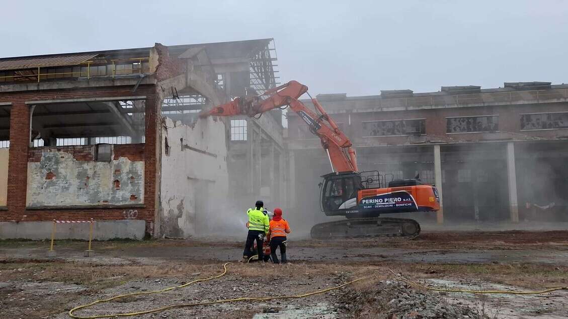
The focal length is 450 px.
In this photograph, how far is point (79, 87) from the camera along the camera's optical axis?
17344mm

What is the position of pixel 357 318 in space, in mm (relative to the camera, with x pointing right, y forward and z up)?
(839, 5152, -1816)

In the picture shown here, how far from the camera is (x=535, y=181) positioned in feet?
114

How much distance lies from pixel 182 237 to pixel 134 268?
364 inches

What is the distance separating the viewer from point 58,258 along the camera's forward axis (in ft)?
39.4

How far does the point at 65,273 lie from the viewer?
352 inches

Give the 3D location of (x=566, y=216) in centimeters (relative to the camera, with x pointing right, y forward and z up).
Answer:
(2128, 3400, -429)

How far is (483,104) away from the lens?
32656 mm

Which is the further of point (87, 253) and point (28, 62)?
point (28, 62)

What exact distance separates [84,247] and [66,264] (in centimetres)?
446

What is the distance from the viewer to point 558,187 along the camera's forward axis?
3466cm

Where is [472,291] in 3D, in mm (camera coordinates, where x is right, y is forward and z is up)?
(2697, 6465, -1890)

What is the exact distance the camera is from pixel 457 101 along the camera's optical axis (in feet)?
109

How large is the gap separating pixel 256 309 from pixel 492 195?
34.2 m

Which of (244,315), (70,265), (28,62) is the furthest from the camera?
(28,62)

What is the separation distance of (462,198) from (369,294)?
109 ft

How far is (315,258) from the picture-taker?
11.3 metres

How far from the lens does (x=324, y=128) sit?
739 inches

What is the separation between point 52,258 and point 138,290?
5.95 meters

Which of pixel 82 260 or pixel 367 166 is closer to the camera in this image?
pixel 82 260

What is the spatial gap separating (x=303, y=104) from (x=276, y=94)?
1246mm

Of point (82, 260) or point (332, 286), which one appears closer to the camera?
point (332, 286)

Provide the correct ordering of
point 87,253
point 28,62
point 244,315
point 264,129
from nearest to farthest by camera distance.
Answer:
point 244,315
point 87,253
point 28,62
point 264,129
